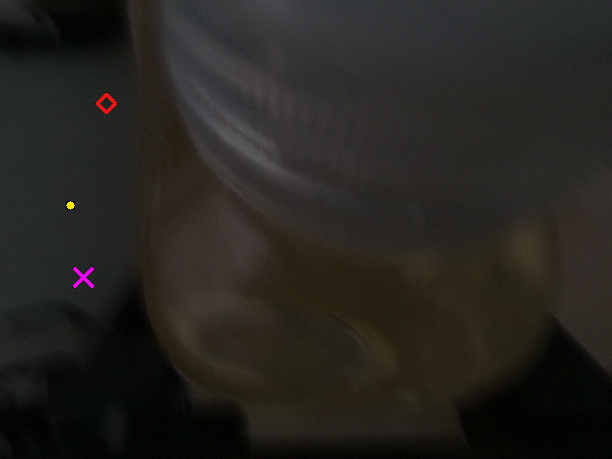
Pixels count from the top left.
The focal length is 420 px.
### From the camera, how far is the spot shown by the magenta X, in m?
1.16 m

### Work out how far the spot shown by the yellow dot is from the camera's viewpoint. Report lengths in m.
1.28 m

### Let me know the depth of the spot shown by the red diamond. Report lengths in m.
1.56 m

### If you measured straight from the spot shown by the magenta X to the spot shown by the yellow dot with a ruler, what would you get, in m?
0.27 m

